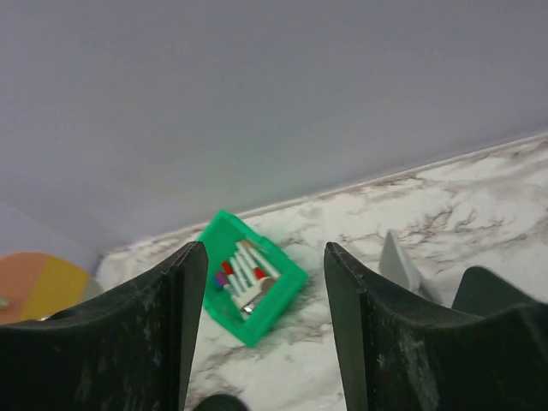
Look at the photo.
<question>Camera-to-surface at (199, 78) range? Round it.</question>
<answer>42 centimeters.</answer>
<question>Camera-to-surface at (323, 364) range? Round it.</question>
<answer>39 centimeters.</answer>
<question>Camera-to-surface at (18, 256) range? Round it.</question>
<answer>54 centimeters.</answer>
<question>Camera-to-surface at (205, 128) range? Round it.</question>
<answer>48 centimeters.</answer>
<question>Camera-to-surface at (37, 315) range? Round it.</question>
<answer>53 centimeters.</answer>
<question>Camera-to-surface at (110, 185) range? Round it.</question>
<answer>63 centimeters.</answer>
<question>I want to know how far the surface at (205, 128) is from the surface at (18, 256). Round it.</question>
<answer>38 centimeters.</answer>
